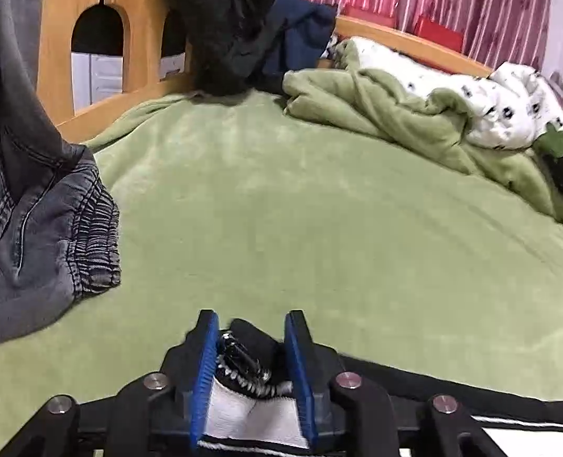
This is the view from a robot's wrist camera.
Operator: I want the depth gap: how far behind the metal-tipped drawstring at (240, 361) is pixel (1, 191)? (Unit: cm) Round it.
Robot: 6 cm
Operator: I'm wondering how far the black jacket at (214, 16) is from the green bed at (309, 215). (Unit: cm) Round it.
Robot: 44 cm
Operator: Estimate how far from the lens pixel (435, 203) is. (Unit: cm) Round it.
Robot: 47 cm
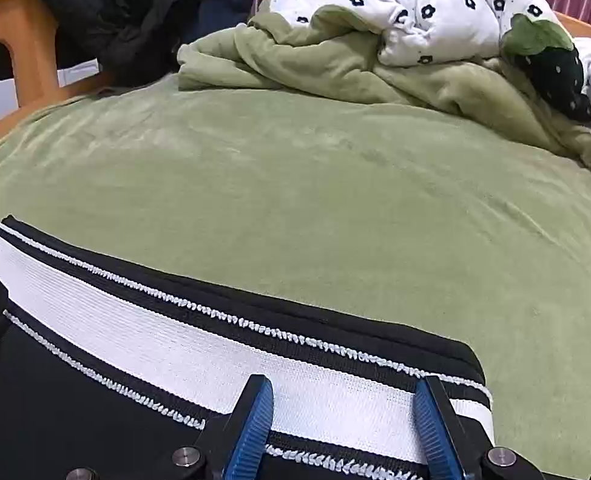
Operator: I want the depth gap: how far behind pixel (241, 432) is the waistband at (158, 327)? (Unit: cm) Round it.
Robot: 5 cm
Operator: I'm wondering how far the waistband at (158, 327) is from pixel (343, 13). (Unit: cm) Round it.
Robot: 57 cm
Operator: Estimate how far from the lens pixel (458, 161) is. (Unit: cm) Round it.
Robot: 39 cm
